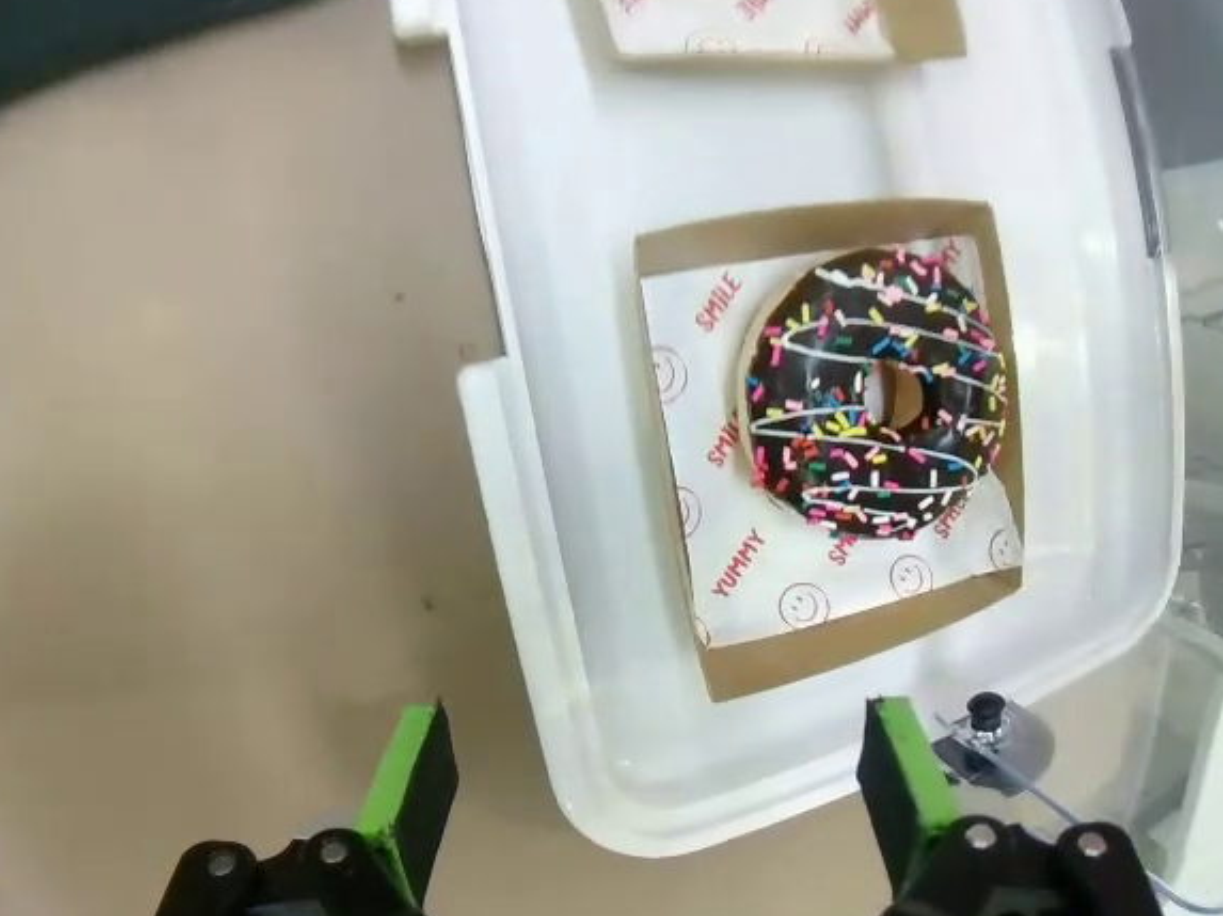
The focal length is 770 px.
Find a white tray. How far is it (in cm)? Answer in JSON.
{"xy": [594, 152], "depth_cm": 22.1}
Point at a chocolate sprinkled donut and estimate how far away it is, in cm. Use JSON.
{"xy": [865, 479], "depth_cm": 22.2}
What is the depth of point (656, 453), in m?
0.24
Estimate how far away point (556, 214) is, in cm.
22.1
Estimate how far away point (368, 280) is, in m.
0.22
